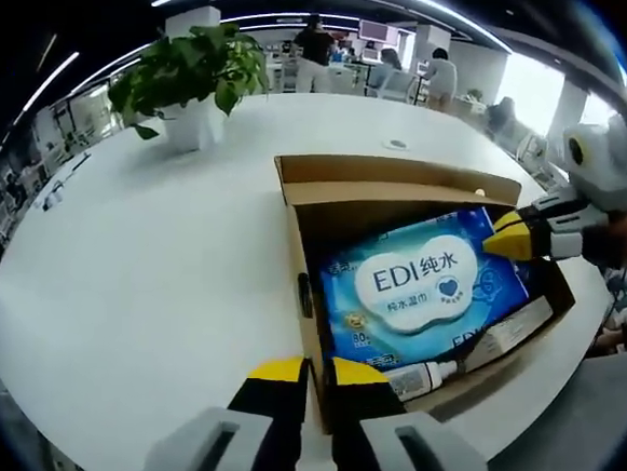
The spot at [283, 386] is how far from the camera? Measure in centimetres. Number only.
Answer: 7.1
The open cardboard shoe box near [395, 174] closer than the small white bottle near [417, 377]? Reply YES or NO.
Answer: NO
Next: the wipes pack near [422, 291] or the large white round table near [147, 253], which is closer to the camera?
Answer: wipes pack
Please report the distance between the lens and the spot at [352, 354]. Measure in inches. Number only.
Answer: 5.9
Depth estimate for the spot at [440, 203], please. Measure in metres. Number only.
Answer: 0.191
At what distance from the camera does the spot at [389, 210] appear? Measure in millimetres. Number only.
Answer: 188
